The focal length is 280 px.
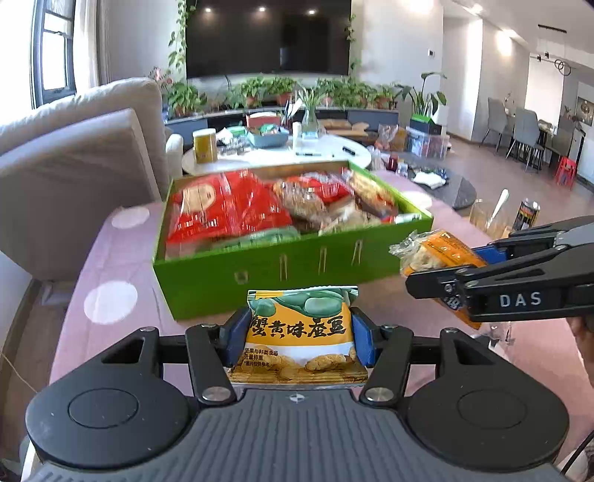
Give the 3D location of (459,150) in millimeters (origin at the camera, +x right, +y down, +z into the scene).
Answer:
(2195, -1318, 3130)

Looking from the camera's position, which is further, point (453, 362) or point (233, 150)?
point (233, 150)

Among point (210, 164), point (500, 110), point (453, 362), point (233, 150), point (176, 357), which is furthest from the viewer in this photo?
point (500, 110)

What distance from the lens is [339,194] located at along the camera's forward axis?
0.349 meters

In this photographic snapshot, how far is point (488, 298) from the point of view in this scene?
0.352 feet

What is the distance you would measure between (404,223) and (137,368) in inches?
9.81

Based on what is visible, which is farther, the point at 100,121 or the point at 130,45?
the point at 130,45

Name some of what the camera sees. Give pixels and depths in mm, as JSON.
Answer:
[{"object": "dark screen", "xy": [267, 35], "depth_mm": 1949}, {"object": "yellow-green snack packet", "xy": [300, 329], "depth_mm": 133}]

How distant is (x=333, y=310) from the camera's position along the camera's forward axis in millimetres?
138

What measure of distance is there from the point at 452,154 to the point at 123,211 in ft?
11.737

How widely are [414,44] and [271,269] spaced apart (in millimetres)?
3524

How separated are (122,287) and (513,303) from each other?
340 millimetres

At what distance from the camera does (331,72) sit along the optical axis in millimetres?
2352

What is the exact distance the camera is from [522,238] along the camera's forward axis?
151mm

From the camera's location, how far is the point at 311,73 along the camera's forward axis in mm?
2299

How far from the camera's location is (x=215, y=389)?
0.062 metres

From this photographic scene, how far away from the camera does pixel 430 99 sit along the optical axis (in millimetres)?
2561

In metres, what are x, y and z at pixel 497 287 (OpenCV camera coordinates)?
(0.091, 0.018, 0.101)
